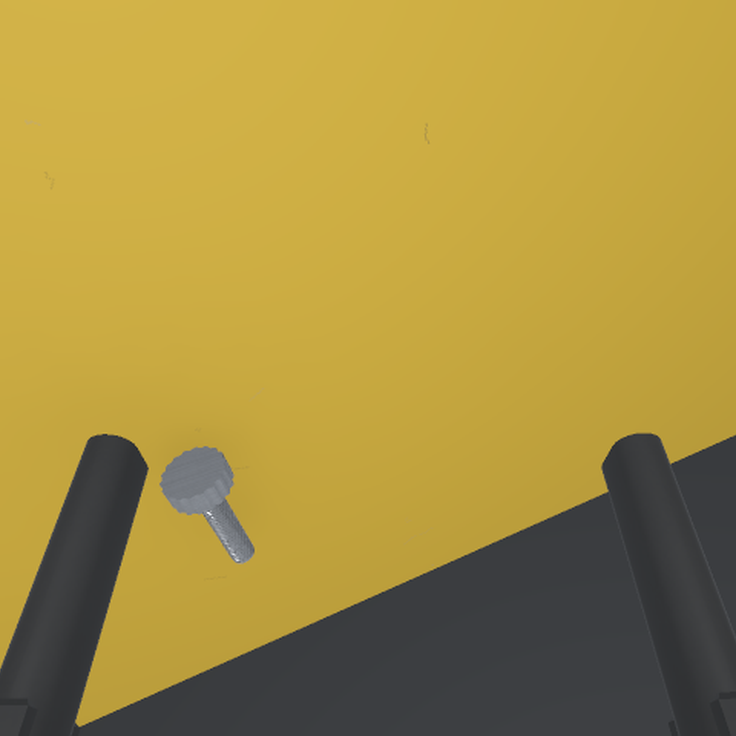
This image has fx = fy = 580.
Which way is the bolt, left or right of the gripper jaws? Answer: left
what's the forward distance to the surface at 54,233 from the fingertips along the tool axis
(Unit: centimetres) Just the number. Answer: 2.0
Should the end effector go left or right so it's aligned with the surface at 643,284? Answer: right
